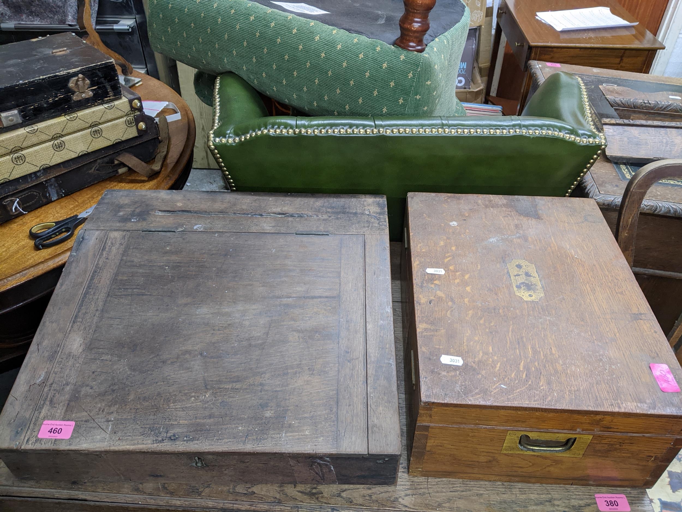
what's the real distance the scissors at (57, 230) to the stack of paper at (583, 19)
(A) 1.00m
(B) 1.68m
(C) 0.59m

(B) 1.68m

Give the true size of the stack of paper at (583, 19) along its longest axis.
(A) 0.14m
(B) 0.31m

(B) 0.31m

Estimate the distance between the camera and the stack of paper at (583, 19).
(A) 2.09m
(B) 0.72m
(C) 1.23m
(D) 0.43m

(A) 2.09m

